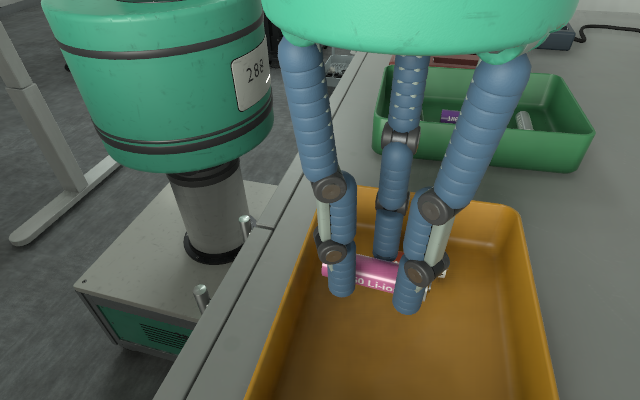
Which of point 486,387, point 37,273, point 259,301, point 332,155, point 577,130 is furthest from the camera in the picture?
point 37,273

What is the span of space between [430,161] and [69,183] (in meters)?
1.663

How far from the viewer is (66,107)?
232.7cm

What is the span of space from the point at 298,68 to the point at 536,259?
0.830 ft

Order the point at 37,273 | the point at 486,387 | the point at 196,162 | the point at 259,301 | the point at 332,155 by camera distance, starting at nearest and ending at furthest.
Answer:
the point at 332,155
the point at 486,387
the point at 259,301
the point at 196,162
the point at 37,273

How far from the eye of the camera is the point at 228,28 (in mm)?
583

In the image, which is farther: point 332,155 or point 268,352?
point 268,352

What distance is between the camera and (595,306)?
262mm

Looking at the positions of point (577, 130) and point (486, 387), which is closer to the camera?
point (486, 387)

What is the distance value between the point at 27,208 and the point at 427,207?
1.937 m

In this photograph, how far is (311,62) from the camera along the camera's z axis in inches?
5.20

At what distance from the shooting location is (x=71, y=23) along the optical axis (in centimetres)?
53.2

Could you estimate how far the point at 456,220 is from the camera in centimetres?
29.3

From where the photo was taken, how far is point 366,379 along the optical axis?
22.5 centimetres

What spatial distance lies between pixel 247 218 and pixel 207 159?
312 millimetres

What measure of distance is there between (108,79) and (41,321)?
1.008m

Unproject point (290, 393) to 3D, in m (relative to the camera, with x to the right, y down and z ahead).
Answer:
(-0.017, 0.110, 0.220)

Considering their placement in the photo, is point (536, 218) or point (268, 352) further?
point (536, 218)

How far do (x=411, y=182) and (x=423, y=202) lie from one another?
21.7 cm

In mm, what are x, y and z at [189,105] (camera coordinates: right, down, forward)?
(-205, -148, 608)

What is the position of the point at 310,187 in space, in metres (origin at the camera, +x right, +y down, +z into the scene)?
(-0.009, -0.012, 0.368)

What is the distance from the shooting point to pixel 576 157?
0.357 m

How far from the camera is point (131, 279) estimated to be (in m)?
0.920
